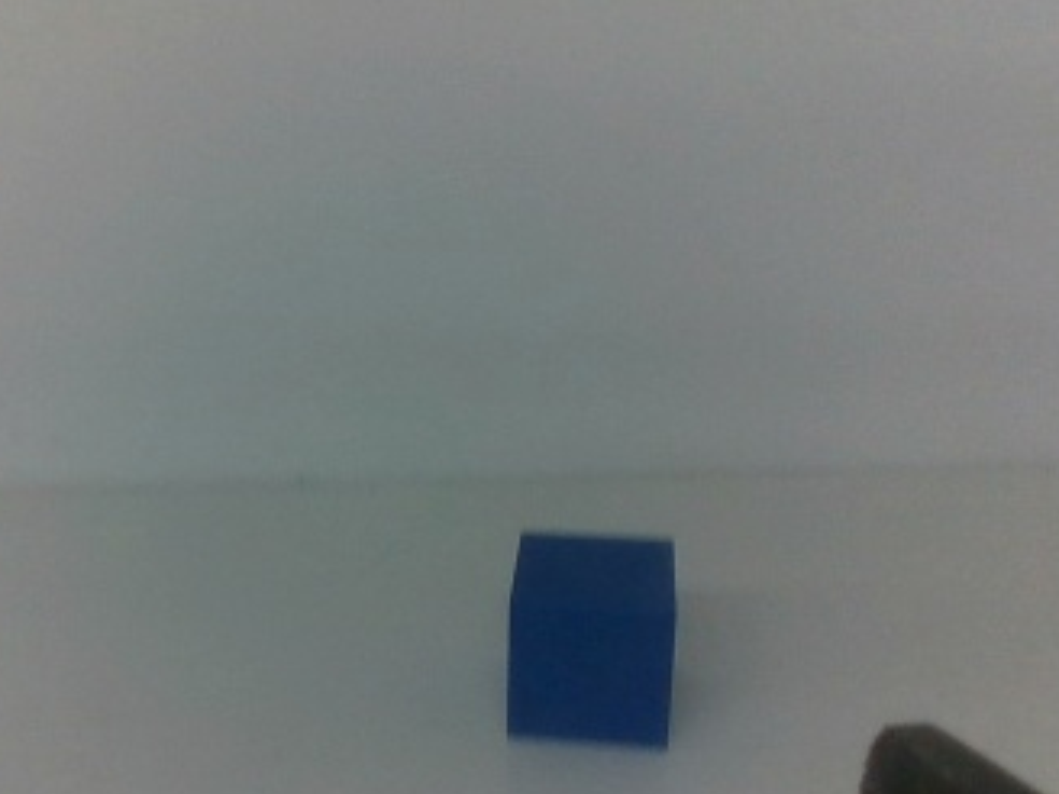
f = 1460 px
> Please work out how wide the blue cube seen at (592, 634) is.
about 5.1 centimeters
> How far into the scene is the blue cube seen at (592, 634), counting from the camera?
about 44.8 centimeters
